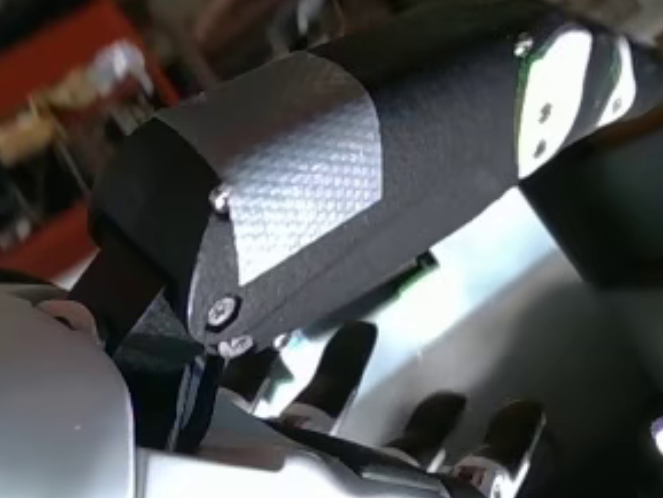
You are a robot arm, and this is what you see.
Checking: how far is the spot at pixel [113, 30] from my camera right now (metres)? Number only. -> 1.50
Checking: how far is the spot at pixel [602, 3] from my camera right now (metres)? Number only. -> 3.95
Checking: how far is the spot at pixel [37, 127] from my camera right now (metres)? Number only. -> 1.61
